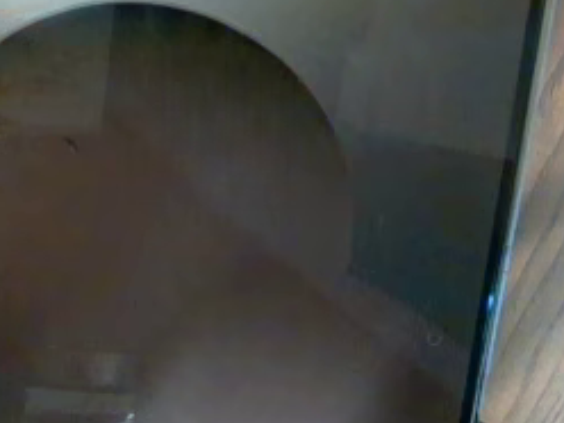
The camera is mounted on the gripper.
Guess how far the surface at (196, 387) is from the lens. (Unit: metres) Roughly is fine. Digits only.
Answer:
0.18
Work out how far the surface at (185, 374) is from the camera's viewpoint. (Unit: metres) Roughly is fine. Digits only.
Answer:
0.17
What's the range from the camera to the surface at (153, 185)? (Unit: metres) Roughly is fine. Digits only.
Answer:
0.17
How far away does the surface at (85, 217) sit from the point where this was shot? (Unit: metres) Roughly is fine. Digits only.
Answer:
0.17
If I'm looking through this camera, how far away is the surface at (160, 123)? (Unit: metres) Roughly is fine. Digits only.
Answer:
0.16
